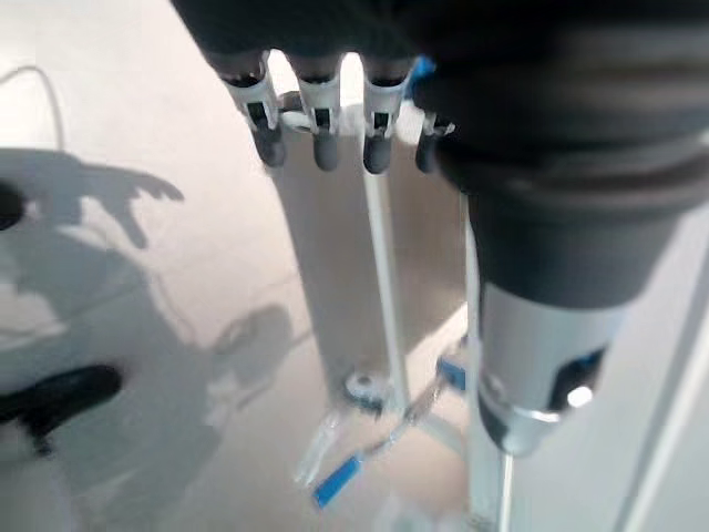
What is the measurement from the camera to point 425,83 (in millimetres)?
68

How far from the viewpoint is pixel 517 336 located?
94mm

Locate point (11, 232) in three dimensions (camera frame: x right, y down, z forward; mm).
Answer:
(-439, -68, 432)

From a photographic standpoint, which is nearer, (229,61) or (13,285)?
(229,61)

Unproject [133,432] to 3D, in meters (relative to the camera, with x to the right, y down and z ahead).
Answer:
(-0.403, 0.258, 0.613)

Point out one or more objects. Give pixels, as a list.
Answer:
- blue handle [338,483]

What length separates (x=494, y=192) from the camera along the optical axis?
69mm

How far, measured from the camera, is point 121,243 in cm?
51.8

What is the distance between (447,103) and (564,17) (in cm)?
2.2

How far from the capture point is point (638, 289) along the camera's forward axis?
0.255ft

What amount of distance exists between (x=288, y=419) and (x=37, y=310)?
1.791ft

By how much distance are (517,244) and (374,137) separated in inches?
4.74

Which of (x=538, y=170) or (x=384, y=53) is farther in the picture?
(x=384, y=53)

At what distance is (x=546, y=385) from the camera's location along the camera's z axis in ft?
0.33

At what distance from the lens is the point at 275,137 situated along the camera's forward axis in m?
0.16

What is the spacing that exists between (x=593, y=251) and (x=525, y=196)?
1.9cm

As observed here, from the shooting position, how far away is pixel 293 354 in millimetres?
808

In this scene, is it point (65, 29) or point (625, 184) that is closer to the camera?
point (625, 184)
